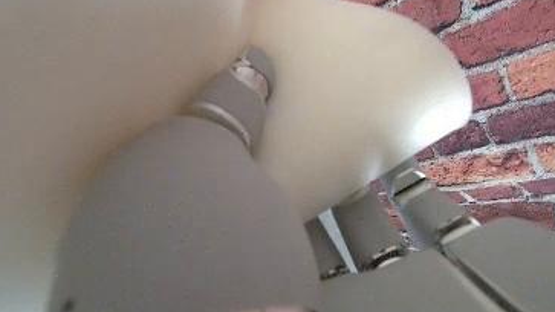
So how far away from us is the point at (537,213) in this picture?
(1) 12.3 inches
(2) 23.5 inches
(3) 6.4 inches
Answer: 2
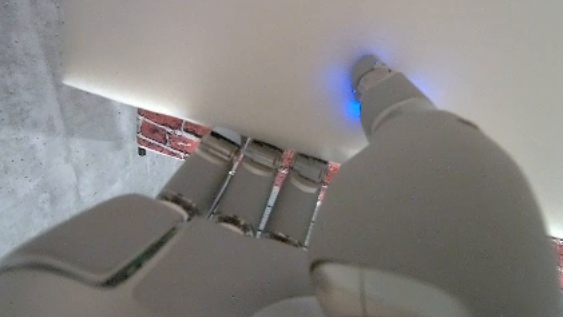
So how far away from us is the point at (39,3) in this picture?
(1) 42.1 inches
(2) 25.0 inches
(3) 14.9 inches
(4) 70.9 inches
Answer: 2
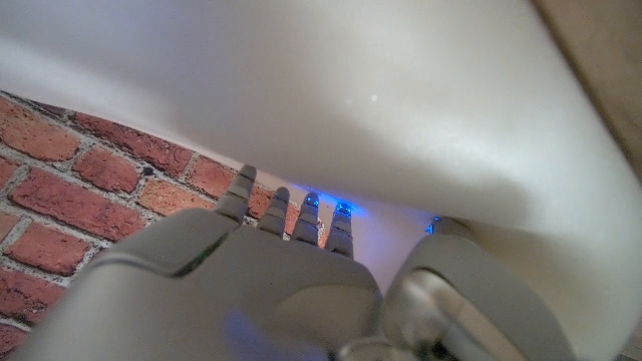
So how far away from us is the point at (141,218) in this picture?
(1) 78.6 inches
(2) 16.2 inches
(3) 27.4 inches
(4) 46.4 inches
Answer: 2
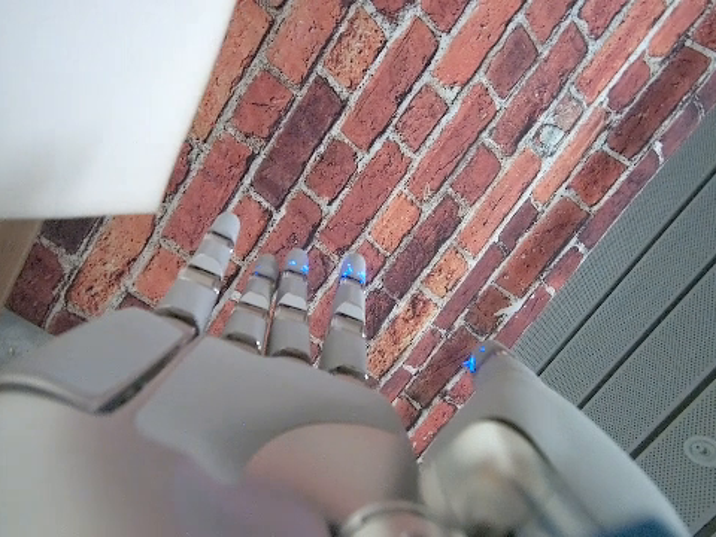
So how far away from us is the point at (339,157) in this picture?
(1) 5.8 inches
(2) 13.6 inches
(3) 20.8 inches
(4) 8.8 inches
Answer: 3
